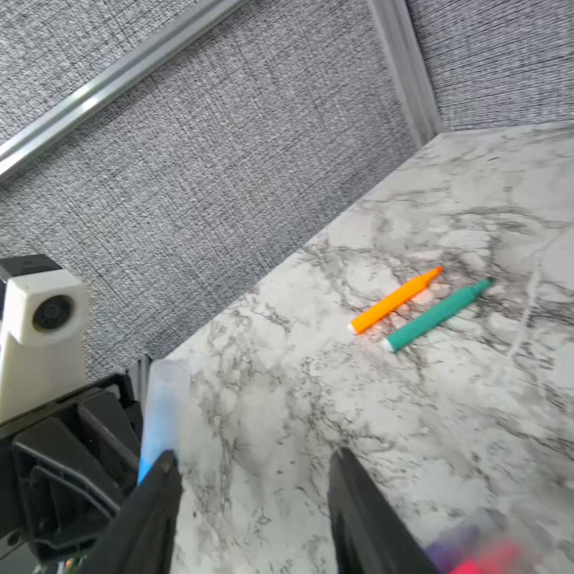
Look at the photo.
Along the approach axis only, how far from the fingertips to the green pen at [460, 299]? -> Still 22.8 centimeters.
Along the approach axis only, how far from the fingertips to the orange pen at [416, 285]? -> Still 27.7 centimeters.
Need to know: does aligning with the green pen at [460, 299] require a leftward move of the jaws? Write 1 for yes and 0 for no. -> 0
